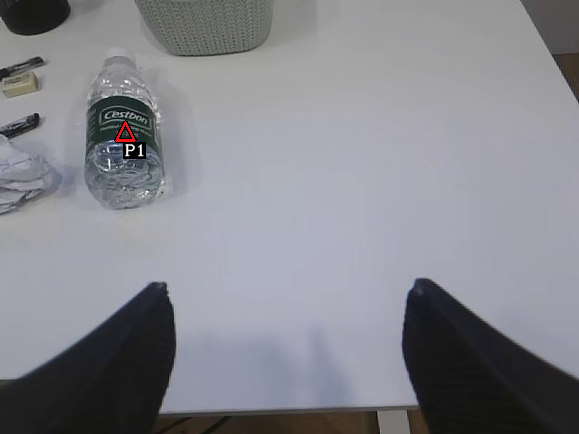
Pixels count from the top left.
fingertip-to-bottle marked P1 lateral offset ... Left: 12.9 centimetres
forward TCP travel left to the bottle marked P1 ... 26.3 centimetres
